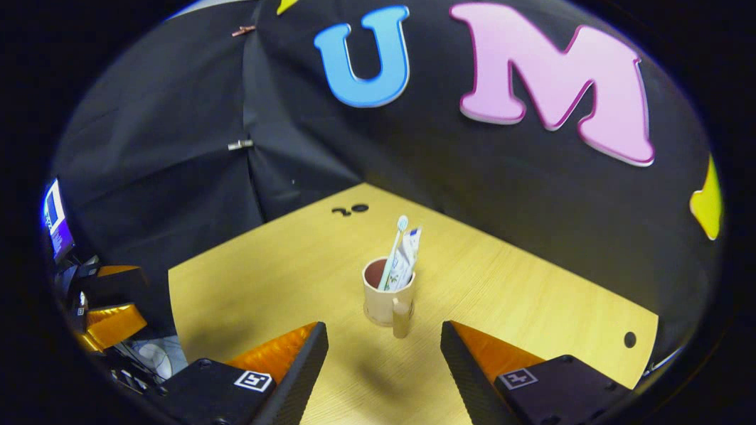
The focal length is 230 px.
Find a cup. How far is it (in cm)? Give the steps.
Position in the image: (378, 299)
Edge pixels: (364, 291), (414, 291)
Apparent size = 414 - 364 = 50 px
True size ≈ 6.8 cm
Depth = focal length · true size / apparent size = 230 · 6.8 / 50 = 31.3 cm
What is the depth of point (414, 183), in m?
0.619
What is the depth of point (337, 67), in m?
0.457
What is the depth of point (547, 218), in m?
0.382
